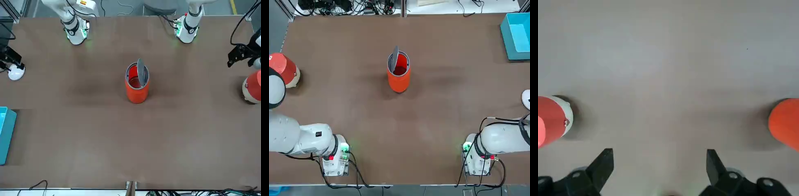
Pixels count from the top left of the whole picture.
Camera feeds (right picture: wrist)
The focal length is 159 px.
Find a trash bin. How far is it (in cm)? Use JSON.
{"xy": [786, 122], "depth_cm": 52.9}
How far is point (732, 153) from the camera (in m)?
0.66
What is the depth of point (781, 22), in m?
0.57
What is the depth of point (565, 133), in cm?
67.9
